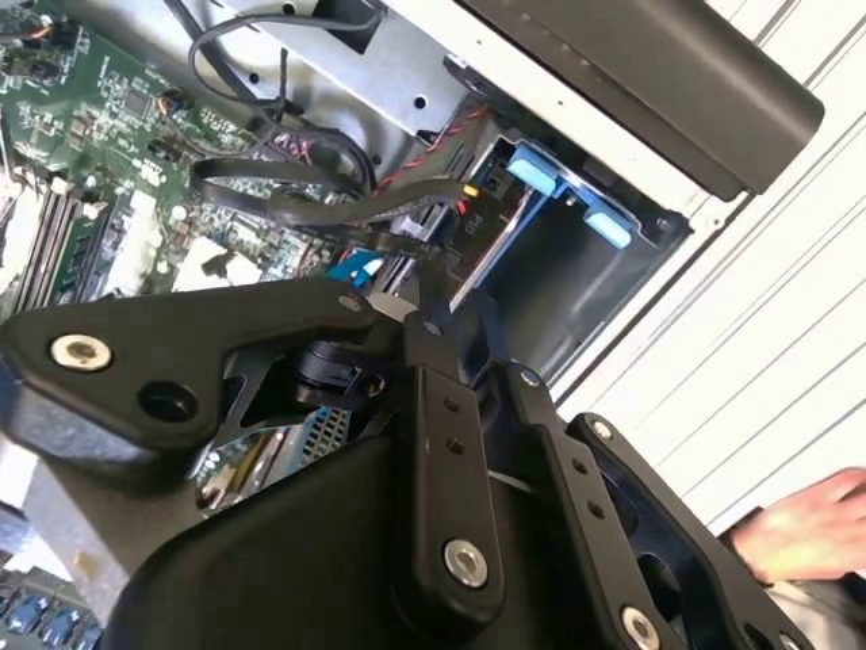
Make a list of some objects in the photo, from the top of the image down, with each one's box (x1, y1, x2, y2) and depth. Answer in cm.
green motherboard: [0, 0, 306, 316]; 32.1 cm
blue drive bracket: [507, 144, 633, 249]; 17.0 cm

